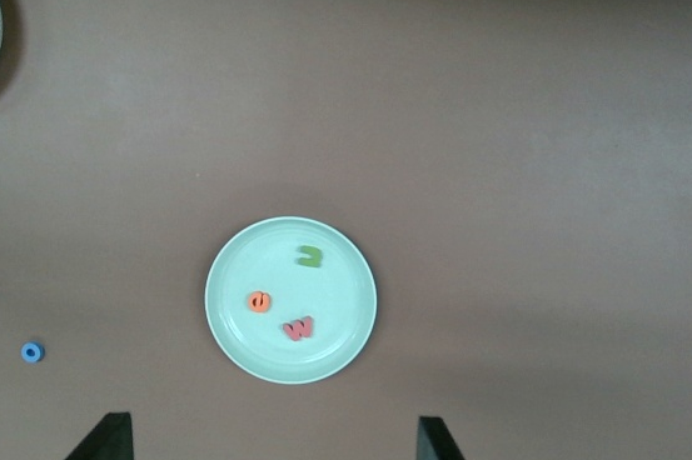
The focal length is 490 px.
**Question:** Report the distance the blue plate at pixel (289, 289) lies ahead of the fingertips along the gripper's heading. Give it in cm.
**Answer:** 41.3

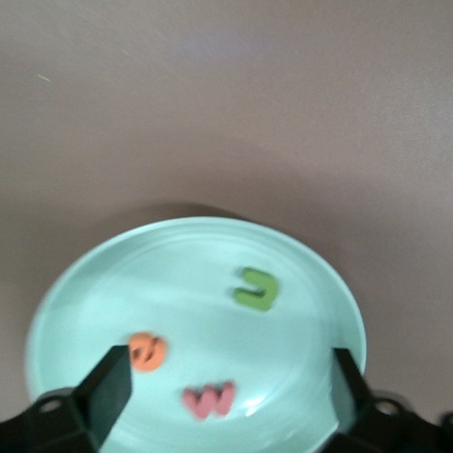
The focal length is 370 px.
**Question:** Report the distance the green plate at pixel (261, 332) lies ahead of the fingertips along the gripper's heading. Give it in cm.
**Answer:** 7.7

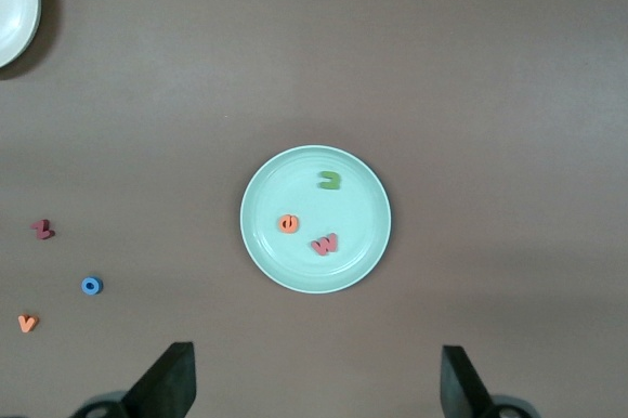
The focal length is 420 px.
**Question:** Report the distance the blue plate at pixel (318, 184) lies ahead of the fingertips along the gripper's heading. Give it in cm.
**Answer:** 40.9

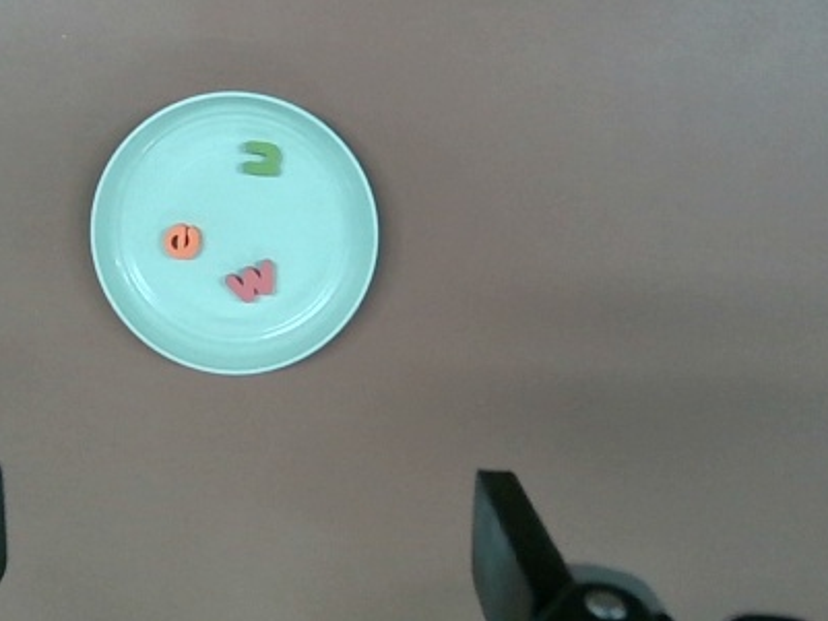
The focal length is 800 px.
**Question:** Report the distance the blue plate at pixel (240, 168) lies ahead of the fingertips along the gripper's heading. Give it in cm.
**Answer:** 40.8

